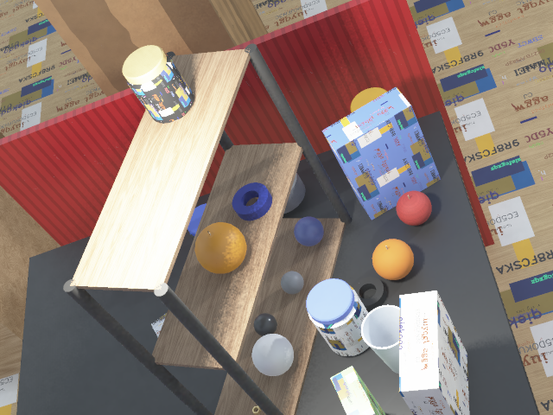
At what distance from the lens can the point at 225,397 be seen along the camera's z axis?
163.0cm

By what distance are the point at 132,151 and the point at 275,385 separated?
50.1 centimetres

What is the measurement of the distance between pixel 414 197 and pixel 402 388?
1.544 ft

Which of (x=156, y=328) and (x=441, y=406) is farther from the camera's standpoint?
(x=156, y=328)

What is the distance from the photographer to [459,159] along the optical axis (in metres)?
2.164

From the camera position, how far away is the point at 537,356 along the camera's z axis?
2.202m

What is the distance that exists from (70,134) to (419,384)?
1021mm

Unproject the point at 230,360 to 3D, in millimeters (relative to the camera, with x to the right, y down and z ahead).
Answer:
(-68, 225, 1344)

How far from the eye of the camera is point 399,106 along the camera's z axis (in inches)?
62.77

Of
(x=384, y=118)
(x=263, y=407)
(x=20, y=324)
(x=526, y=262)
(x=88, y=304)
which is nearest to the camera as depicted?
(x=88, y=304)

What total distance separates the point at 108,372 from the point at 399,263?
2.003 feet

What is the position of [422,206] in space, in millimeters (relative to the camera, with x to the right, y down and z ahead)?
(264, -2, 1659)

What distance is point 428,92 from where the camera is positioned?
6.527 feet

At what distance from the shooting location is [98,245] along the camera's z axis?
50.99 inches

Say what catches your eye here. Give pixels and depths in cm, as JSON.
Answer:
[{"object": "box", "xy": [431, 358], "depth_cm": 130.0}]

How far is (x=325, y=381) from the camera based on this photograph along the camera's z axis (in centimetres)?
158.1

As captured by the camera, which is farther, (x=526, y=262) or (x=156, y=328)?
(x=526, y=262)

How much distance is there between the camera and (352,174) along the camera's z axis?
1645mm
